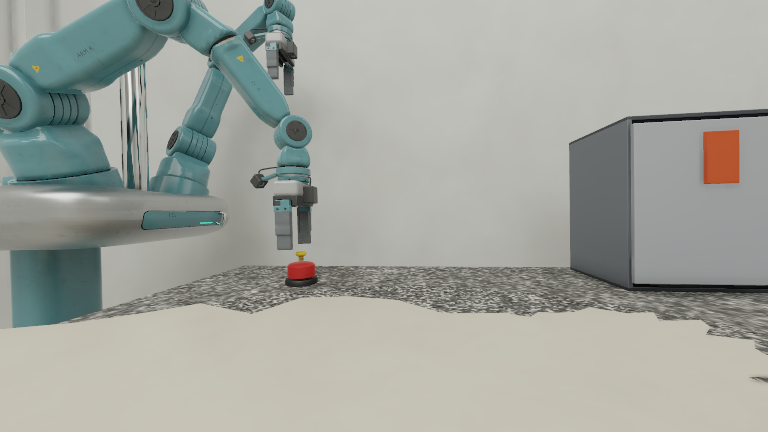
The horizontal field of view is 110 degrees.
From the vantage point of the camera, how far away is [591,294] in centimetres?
45.5

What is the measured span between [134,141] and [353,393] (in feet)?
2.749

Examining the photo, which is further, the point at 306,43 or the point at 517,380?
the point at 306,43

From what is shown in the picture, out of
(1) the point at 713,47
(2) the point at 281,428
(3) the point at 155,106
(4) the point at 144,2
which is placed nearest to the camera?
(2) the point at 281,428

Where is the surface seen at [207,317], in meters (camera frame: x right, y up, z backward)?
(-0.243, -0.140, -0.375)

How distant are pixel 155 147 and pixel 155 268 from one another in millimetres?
549

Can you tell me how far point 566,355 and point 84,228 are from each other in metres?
0.767

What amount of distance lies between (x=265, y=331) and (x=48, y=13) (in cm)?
201.1

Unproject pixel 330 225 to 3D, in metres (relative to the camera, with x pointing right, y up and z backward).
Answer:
(-0.224, -0.040, -1.138)

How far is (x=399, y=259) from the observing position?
1105mm

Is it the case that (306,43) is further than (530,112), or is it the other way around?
(306,43)

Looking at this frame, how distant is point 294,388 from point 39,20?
6.796ft

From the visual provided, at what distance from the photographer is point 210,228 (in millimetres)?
800

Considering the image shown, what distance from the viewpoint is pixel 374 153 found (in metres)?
1.111

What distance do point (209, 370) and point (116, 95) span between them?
162.4cm

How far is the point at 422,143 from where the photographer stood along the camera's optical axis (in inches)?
42.81

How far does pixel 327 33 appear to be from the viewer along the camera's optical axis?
1.127 metres

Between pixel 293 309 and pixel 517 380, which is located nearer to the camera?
pixel 517 380

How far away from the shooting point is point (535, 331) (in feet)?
1.025

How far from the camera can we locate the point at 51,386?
0.227 meters

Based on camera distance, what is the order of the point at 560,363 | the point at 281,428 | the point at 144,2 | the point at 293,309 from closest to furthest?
the point at 281,428, the point at 560,363, the point at 293,309, the point at 144,2

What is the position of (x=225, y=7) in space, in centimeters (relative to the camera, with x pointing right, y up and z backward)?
(-68.7, 90.4, -118.0)

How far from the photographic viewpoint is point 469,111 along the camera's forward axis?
1.064m
